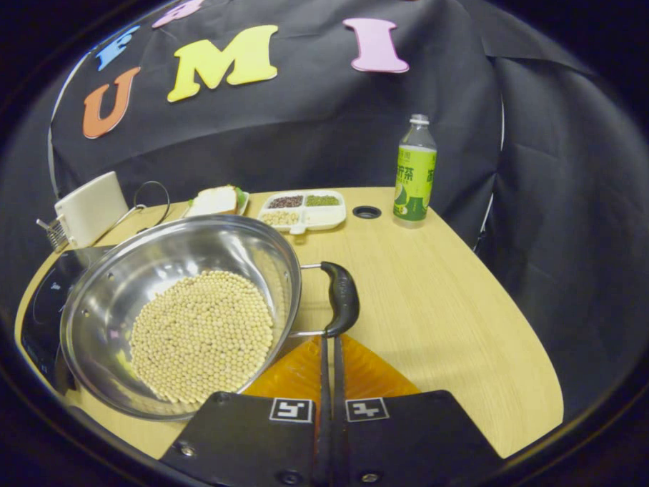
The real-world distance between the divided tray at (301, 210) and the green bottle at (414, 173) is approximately 8.4 inches.
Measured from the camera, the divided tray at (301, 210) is 16.7 inches away.
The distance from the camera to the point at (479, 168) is 24.0 inches.
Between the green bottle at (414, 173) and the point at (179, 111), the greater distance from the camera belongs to the point at (179, 111).
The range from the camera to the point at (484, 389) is 4.9 inches.
